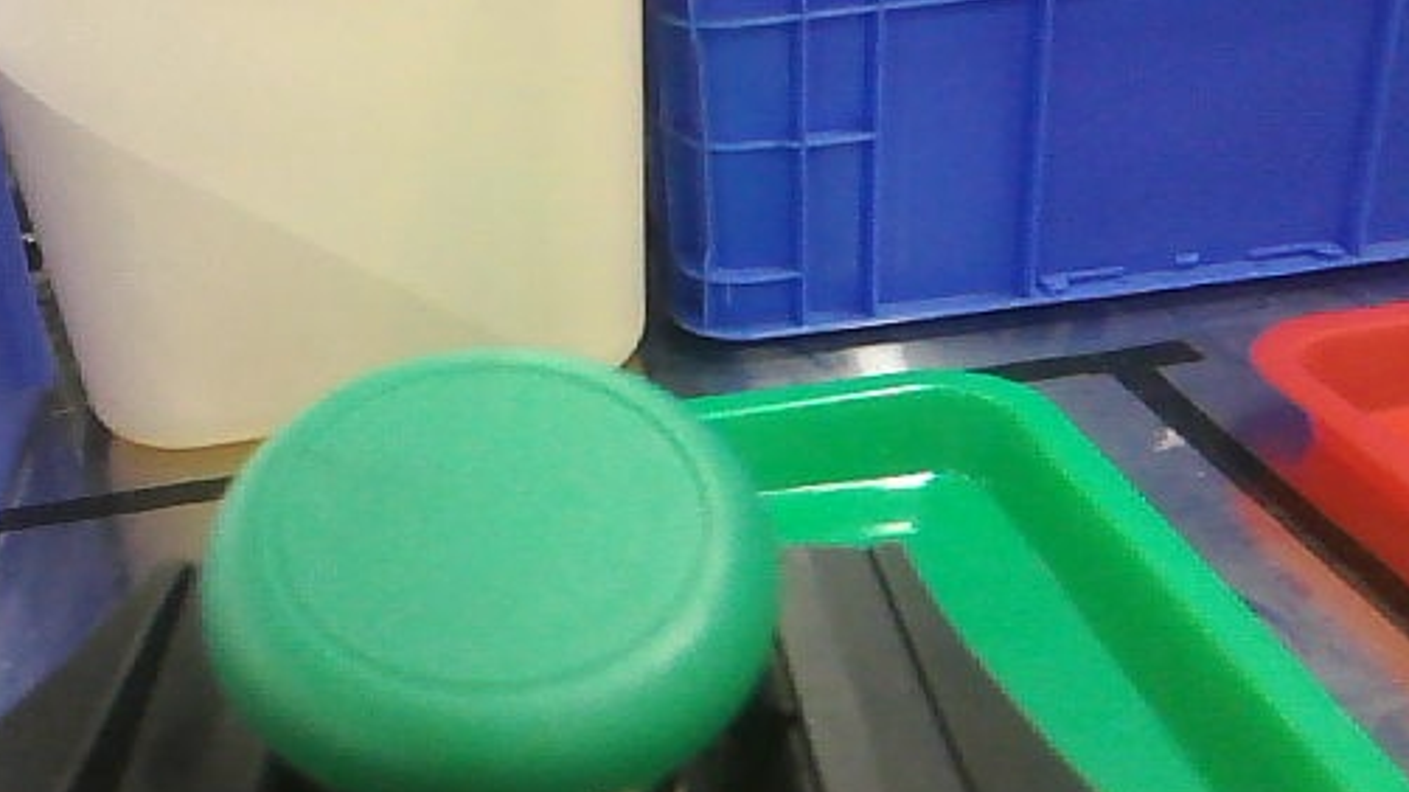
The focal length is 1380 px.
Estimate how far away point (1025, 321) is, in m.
0.56
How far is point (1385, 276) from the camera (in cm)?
56.7
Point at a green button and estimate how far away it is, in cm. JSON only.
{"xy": [495, 574], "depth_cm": 8.4}
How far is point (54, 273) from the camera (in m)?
0.50
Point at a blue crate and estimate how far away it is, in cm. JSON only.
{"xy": [1000, 110], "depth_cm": 53.2}
